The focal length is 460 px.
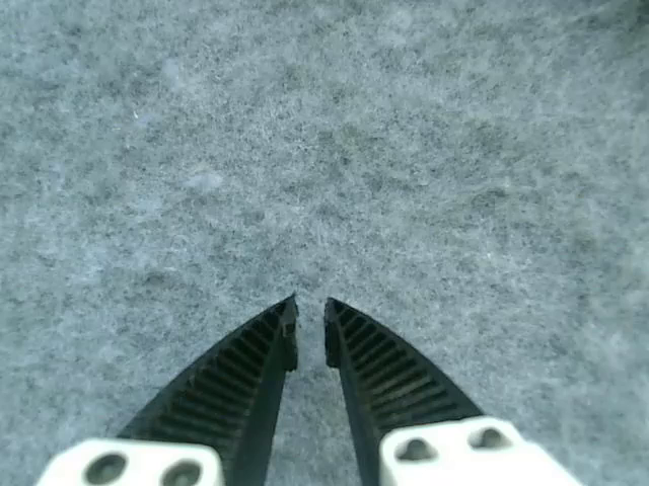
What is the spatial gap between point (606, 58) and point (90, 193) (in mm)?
157

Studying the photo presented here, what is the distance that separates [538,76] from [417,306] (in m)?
0.075

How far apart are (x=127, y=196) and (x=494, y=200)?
0.109 m

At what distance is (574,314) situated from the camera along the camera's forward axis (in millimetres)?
128

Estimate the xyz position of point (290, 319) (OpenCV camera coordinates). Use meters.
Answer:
(-0.009, 0.020, 0.117)

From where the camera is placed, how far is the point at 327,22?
0.138m

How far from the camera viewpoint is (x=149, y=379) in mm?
136

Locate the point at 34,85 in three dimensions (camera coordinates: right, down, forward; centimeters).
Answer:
(-9.1, -5.0, 14.5)

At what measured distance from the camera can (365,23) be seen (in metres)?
0.137

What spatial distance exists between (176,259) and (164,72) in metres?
0.058

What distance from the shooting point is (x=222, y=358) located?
0.325 ft

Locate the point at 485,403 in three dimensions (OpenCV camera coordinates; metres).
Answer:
(0.045, 0.045, 0.129)

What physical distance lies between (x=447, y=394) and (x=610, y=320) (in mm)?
69

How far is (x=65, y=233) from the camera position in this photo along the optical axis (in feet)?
0.463

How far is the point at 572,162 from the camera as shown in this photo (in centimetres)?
13.1

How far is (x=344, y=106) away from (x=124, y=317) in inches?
3.59

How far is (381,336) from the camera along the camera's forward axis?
0.109 meters

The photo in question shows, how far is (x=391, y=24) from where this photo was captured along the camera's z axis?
137 mm
